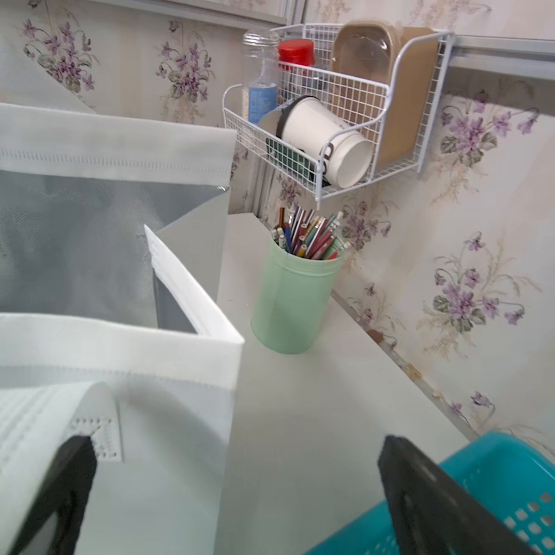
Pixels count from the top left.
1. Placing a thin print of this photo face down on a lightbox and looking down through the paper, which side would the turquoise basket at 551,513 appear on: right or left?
left
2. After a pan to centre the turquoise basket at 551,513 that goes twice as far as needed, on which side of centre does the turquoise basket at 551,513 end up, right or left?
left
